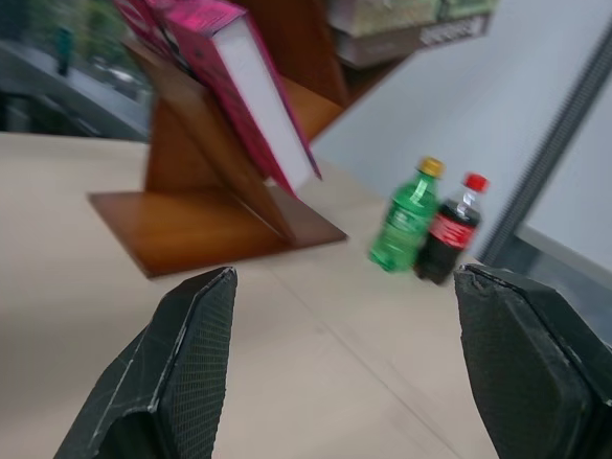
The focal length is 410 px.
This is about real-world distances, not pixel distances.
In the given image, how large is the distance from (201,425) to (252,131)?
0.303m

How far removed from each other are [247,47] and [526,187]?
676 mm

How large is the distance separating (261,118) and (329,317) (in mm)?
209

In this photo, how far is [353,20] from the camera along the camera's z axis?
37.1 cm

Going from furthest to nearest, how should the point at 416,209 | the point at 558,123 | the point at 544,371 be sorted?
the point at 558,123, the point at 416,209, the point at 544,371

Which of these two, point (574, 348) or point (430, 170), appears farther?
point (430, 170)

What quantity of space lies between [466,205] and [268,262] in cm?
26.2

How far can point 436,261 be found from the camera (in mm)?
538

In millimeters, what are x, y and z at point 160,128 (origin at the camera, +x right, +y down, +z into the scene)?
(-178, -125, 505)

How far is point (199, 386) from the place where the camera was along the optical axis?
0.073 meters

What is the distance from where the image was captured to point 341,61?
0.413 m

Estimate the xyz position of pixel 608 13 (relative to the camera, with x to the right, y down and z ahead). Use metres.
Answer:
(0.513, -0.368, 0.695)

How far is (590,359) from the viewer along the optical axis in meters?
0.062

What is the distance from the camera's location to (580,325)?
6.7cm

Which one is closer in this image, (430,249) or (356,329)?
(356,329)

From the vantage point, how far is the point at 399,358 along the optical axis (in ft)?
1.292

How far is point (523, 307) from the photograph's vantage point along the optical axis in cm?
7.4

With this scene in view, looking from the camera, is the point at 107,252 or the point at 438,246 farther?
the point at 438,246

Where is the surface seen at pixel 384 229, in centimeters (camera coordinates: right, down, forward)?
(10.3, 0.0, 54.3)

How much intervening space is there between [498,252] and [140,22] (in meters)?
0.739

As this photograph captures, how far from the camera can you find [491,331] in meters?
0.081

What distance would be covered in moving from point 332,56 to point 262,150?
0.124 metres

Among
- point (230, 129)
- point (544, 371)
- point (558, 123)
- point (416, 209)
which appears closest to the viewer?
point (544, 371)
